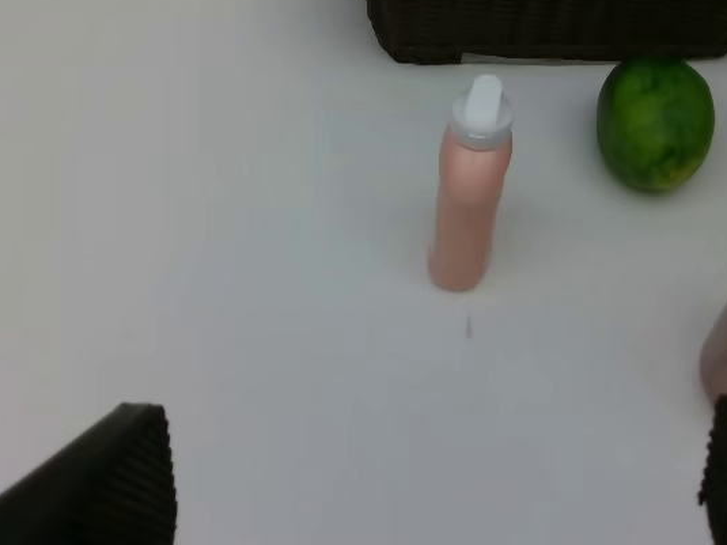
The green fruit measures 62 millimeters across.
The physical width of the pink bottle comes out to 29 millimeters.
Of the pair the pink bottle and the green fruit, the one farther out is the green fruit.
